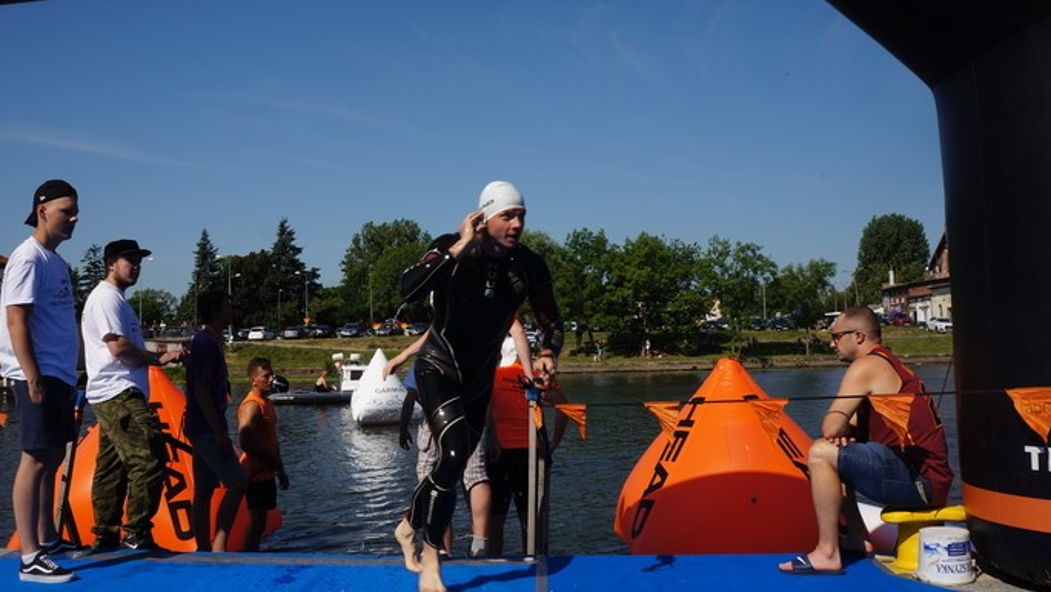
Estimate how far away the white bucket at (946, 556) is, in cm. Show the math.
Opposite edges: (946, 525), (946, 586)
Actual size: about 30.2 cm
Size in pixels = 586 - 525 = 61 px
Focal length: about 920 px
Depth = focal length * actual size / size in pixels = 920 * 30.2 / 61 = 455.5 cm
